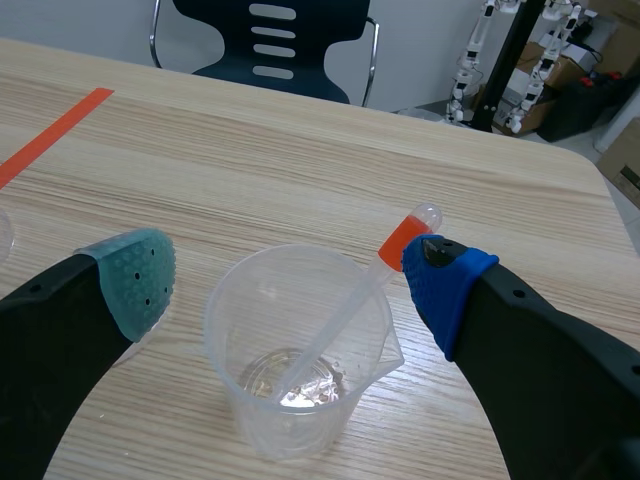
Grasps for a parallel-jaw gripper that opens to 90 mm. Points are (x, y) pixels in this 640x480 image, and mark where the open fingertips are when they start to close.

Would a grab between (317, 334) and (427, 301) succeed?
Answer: Yes

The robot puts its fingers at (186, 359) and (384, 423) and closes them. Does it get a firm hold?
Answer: Yes

